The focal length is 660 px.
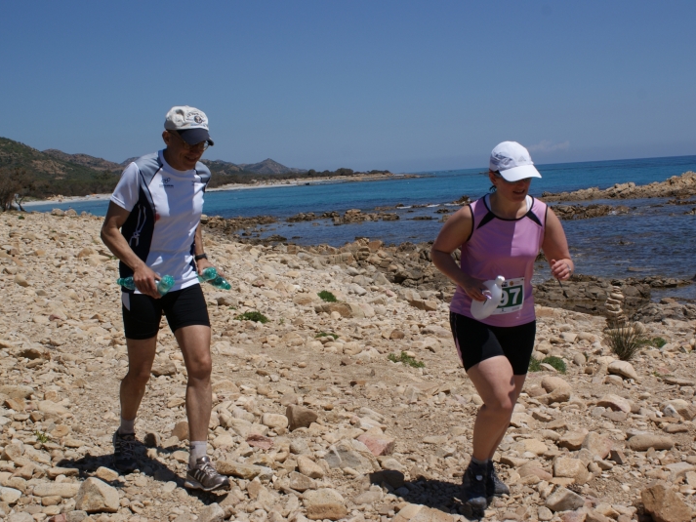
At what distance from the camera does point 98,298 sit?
884 centimetres

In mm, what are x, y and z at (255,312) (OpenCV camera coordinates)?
(-1186, 662, 8434)

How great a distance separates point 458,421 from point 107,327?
13.8ft

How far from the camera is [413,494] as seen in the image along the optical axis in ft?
12.7

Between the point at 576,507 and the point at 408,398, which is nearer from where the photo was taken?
the point at 576,507

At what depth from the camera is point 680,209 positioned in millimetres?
33766

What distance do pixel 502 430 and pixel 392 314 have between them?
6383 millimetres

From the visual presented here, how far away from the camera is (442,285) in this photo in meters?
15.5

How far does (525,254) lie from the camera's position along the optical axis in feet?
11.4

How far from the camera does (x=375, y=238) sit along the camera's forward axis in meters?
28.5

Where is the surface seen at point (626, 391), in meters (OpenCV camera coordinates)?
(2.51, 1.18, 5.90)

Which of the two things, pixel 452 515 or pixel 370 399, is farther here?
pixel 370 399

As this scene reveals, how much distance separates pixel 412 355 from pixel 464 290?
372 cm

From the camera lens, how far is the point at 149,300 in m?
3.64

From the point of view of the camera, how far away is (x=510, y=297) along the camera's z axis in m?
3.51

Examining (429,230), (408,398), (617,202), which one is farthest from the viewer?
(617,202)

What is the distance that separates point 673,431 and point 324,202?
188ft

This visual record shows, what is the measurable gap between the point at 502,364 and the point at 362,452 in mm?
1324

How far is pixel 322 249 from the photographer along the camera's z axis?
2225cm

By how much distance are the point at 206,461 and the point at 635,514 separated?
93.3 inches

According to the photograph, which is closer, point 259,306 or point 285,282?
point 259,306

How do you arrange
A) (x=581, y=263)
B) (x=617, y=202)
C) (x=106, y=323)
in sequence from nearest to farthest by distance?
(x=106, y=323) → (x=581, y=263) → (x=617, y=202)

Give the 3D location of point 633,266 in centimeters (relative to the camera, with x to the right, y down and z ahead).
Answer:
(764, 16, 1751)
